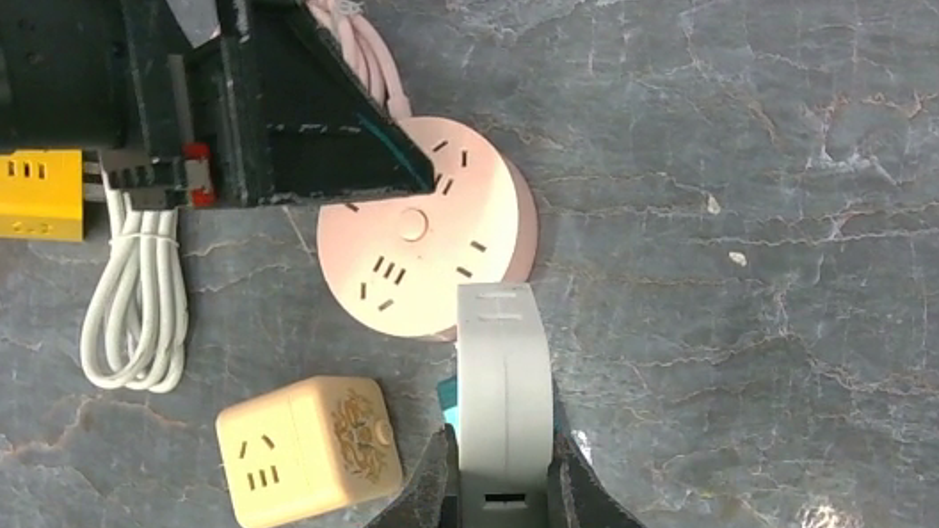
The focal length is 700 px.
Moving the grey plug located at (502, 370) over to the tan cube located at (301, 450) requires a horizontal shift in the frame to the left.
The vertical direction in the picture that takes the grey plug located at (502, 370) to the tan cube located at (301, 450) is down.
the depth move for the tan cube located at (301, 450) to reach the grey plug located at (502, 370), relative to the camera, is closer
